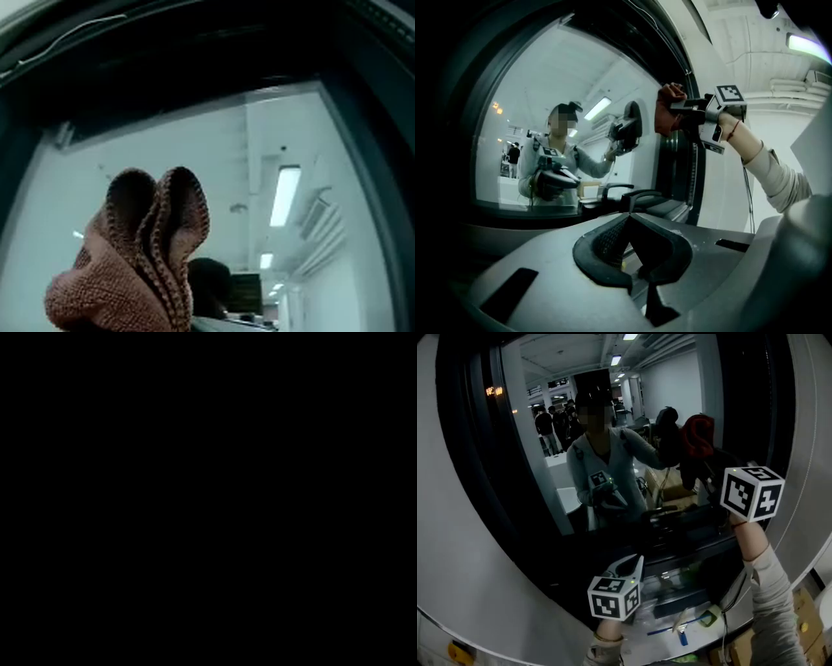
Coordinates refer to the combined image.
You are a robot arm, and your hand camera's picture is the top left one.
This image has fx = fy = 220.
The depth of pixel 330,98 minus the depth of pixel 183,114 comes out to -5.7 inches.
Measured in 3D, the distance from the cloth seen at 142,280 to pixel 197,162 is 85.1 inches.
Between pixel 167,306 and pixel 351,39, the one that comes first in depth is pixel 167,306.
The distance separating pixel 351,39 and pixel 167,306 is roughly 14.2 inches.
